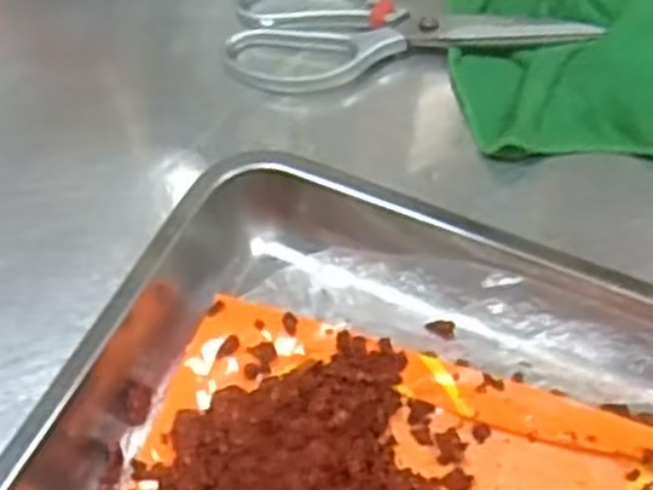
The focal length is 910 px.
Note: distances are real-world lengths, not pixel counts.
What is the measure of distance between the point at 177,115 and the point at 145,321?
0.477 feet

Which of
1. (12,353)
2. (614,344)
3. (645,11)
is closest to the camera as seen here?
(614,344)

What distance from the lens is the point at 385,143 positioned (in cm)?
51.2

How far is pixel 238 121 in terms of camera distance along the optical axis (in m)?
0.538

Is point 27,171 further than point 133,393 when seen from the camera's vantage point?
Yes

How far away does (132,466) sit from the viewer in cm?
41.7

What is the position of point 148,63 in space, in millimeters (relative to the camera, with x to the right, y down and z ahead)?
(-111, -113, 574)

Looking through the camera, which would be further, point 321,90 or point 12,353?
point 321,90

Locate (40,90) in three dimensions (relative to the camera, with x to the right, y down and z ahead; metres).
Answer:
(-0.175, -0.095, 0.567)

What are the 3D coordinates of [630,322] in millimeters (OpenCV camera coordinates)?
(141, 36, 419)

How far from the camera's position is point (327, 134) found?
1.713 ft

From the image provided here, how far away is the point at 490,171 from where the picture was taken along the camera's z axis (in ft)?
1.672

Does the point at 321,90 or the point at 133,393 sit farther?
the point at 321,90

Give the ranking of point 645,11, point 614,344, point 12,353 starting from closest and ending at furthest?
point 614,344, point 12,353, point 645,11

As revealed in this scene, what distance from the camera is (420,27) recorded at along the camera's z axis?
1.796 feet

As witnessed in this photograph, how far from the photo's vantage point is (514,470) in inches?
16.38

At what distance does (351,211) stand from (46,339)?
171mm

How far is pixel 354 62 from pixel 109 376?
0.232m

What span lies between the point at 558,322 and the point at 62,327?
25.3 centimetres

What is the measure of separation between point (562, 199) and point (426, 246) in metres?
0.083

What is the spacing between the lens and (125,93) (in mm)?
562

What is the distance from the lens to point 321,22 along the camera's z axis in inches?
22.42

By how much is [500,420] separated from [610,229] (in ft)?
0.428
